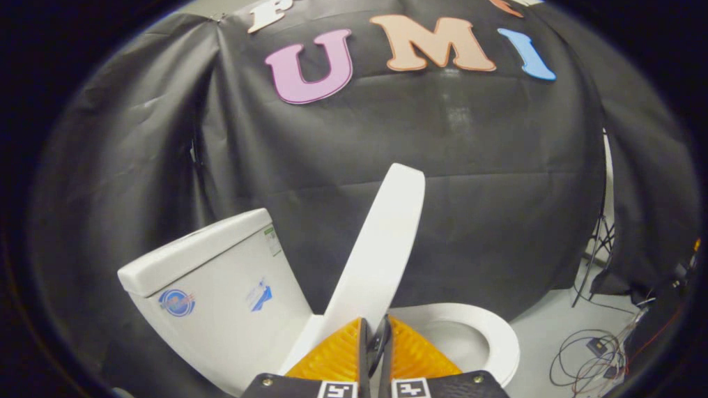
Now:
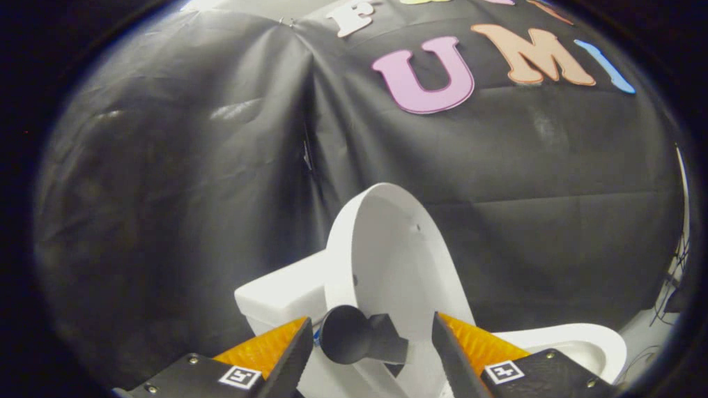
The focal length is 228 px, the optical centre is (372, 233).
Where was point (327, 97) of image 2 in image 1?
[220, 91]
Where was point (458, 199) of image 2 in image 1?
[323, 184]
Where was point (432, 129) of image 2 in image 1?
[306, 118]
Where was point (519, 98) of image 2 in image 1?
[397, 85]
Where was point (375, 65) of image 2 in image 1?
[267, 60]
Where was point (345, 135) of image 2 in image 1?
[227, 127]
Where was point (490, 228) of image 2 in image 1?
[355, 210]
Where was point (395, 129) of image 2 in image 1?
[272, 119]
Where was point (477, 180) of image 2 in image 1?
[342, 164]
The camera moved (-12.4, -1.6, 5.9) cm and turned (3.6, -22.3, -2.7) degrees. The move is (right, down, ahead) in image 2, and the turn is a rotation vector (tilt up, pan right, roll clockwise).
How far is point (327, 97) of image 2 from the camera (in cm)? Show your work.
Match in image 1: (220, 91)
Lens distortion: too large to triangulate
Depth ≈ 67.5 cm
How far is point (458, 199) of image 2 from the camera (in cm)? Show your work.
Match in image 1: (323, 184)
Lens distortion: too large to triangulate
Depth ≈ 63.2 cm
